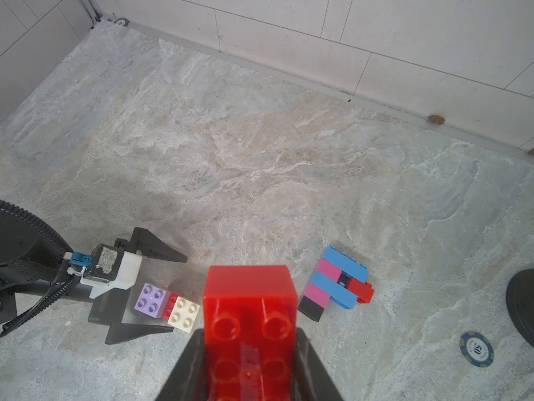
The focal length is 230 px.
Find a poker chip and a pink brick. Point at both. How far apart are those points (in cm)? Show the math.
Poker chip: pixel (477, 351), depth ≈ 31.9 cm
Pink brick: pixel (315, 293), depth ≈ 33.2 cm
Difference in the image plane ≈ 22.9 cm
Depth difference = 33.2 − 31.9 = 1.3 cm
Straight-line distance = √(difference in the image plane² + depth difference²) = √(22.9² + 1.3²) = 22.9 cm
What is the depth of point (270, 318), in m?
0.076
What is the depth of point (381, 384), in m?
0.315
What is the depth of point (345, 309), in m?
0.350
